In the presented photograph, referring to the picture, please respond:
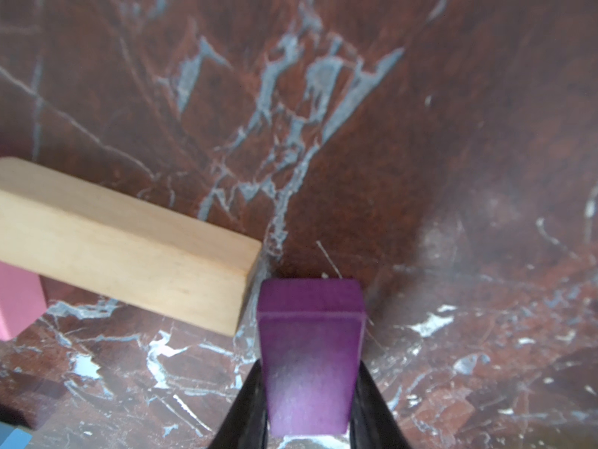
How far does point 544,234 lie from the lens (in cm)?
6.1

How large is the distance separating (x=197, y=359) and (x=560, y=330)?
13.0 centimetres

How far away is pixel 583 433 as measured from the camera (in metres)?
0.09

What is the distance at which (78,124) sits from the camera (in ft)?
0.22

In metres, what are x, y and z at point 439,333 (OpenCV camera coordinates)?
(0.046, 0.033, 0.081)

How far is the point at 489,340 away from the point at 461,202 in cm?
4.9

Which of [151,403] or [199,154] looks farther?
[151,403]

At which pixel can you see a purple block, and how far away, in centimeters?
(308, 358), 7.0 centimeters

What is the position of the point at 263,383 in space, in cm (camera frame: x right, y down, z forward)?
(-1.1, 4.6, 7.9)

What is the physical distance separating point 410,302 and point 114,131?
0.09 metres

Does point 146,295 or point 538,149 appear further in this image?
point 146,295

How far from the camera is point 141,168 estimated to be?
0.07 metres

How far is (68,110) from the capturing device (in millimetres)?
66

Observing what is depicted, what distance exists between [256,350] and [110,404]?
0.11 metres

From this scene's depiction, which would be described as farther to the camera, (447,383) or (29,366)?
(29,366)

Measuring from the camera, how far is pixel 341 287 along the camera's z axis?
7.1 centimetres

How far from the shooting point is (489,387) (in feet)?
0.29

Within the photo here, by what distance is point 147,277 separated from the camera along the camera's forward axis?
69 millimetres
